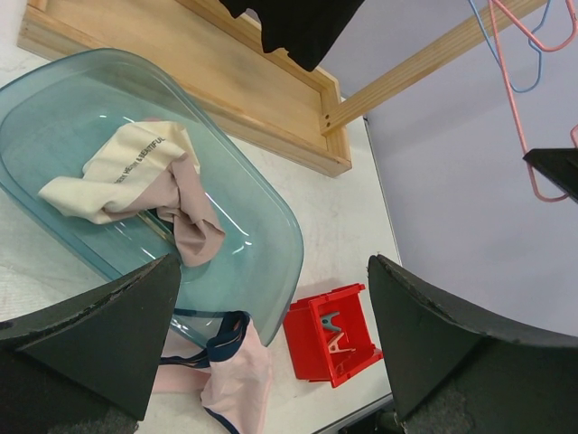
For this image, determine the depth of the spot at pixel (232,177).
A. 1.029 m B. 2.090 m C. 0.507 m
C
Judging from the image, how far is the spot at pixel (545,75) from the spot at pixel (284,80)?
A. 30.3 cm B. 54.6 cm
B
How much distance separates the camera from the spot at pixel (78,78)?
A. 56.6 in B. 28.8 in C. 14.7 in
C
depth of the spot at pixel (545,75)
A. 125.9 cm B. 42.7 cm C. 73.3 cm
C
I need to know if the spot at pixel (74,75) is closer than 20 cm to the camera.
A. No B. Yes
A
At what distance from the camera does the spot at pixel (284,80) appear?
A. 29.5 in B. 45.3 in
A
